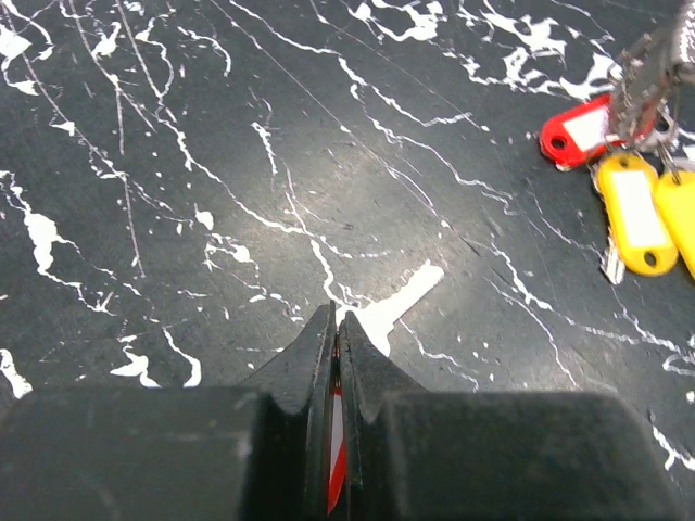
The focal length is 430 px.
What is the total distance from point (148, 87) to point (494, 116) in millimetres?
156

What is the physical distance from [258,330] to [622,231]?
0.140 m

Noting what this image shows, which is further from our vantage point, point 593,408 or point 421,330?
point 421,330

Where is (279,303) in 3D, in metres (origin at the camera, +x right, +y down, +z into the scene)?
(-0.022, 0.015, 0.160)

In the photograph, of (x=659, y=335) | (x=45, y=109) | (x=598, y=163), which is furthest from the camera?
(x=45, y=109)

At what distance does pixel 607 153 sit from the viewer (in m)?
0.169

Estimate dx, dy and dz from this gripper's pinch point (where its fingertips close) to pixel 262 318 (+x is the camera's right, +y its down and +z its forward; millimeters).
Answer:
(-27, 2, 9)

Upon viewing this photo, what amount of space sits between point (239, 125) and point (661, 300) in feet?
0.589

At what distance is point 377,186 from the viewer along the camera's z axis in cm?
17.2

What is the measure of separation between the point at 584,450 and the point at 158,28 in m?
0.241

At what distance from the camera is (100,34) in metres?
0.206

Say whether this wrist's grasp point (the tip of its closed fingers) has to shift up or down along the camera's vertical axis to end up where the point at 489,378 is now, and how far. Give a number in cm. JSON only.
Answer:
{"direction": "down", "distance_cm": 2.1}

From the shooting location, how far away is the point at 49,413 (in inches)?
1.27

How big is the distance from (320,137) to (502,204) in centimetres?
7.9

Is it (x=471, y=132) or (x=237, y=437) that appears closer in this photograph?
(x=237, y=437)

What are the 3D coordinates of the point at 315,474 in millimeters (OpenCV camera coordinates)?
(-4, 34, 69)

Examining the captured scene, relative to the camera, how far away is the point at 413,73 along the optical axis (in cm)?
18.9

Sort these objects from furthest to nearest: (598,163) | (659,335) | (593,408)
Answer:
(598,163) → (659,335) → (593,408)

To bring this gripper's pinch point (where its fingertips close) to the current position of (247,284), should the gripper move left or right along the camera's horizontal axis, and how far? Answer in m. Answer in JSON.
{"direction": "left", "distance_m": 0.033}

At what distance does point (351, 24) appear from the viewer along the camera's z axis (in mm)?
199

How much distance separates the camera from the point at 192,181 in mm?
178

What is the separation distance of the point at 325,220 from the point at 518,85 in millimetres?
104

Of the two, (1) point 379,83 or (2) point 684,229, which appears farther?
(1) point 379,83

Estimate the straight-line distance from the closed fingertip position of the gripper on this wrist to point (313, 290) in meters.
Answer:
0.017

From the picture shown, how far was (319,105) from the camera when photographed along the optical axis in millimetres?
186

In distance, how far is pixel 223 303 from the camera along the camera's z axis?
16.1cm

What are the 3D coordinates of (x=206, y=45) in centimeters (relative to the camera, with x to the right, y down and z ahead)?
(-6.3, -10.4, 20.0)
